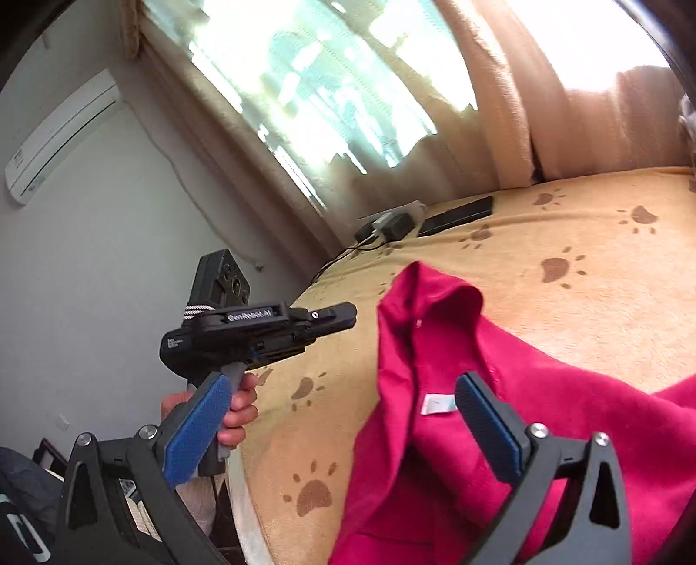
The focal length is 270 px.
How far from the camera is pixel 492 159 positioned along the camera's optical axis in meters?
0.396

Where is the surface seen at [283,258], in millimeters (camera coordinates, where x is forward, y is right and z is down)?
(1254, -278, -176)

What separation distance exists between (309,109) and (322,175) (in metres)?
0.212

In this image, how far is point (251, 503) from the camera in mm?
214

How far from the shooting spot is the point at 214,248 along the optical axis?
3.648ft

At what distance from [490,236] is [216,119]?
102.0cm

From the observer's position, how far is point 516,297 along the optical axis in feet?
0.724

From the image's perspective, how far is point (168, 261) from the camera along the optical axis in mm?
994

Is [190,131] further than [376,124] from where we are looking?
Yes

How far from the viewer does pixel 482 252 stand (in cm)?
32.3

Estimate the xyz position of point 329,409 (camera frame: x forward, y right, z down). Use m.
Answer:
(0.282, -0.015, 0.128)

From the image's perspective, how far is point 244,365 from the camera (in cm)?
20.1

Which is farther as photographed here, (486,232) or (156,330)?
(156,330)

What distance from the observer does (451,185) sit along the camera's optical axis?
53.6 cm

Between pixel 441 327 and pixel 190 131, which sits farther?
pixel 190 131

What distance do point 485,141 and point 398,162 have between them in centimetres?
22.9

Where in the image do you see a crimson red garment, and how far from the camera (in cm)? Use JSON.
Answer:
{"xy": [513, 378], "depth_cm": 15.4}

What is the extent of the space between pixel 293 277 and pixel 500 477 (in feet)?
4.174
